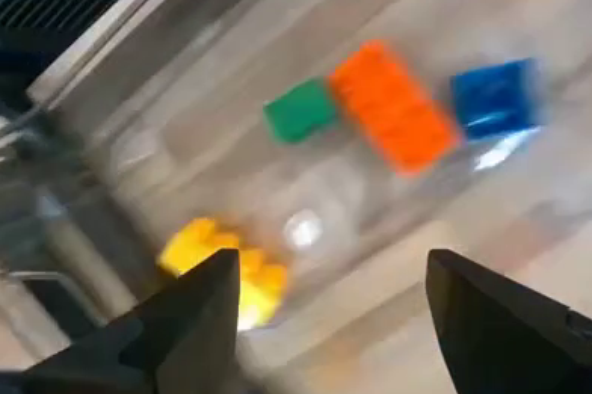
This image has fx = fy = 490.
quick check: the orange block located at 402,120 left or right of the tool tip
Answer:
right
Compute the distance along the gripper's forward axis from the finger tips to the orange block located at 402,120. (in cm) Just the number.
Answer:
13.4
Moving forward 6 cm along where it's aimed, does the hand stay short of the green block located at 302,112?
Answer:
Yes
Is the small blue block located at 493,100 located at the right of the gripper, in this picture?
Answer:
Yes
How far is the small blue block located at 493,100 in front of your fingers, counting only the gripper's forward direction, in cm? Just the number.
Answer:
12.9
